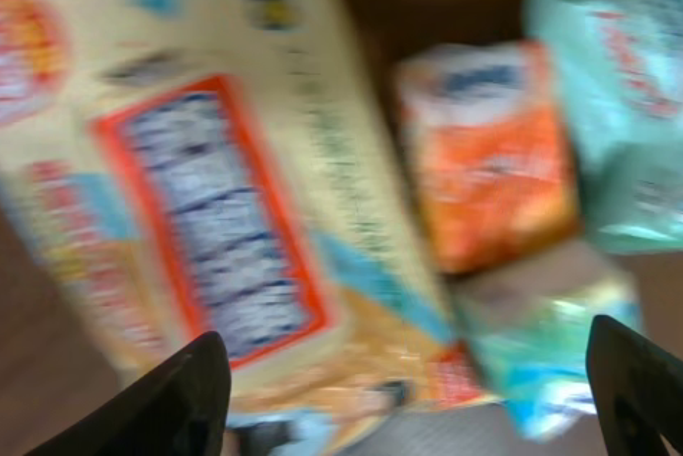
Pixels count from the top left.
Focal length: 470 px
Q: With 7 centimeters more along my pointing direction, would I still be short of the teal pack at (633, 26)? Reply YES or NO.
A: YES
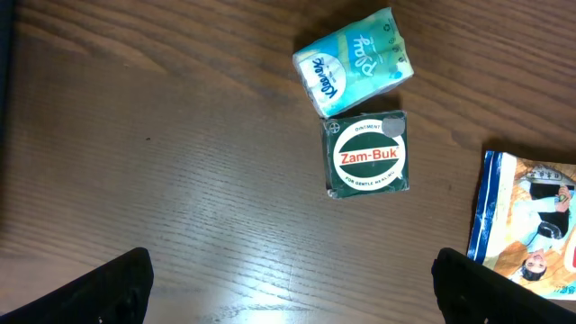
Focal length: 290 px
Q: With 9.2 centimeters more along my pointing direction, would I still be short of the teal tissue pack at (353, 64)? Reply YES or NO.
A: YES
